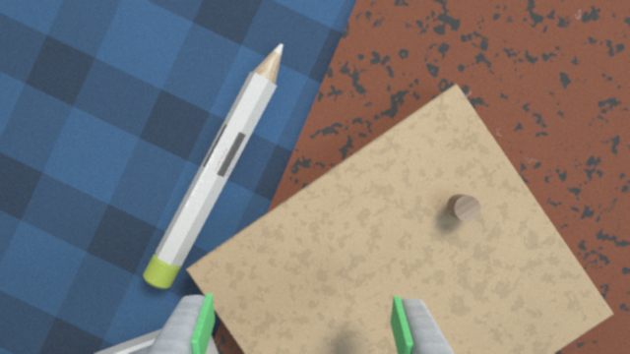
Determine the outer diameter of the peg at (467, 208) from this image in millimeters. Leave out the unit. 8
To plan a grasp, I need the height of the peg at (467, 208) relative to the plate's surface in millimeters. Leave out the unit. 9
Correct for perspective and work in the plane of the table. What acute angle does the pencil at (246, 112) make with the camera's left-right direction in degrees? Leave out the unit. 62
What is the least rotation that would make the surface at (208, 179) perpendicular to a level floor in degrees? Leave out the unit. 89
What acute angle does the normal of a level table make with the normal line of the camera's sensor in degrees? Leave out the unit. 2
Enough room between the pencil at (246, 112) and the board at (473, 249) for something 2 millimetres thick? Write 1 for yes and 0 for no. 1
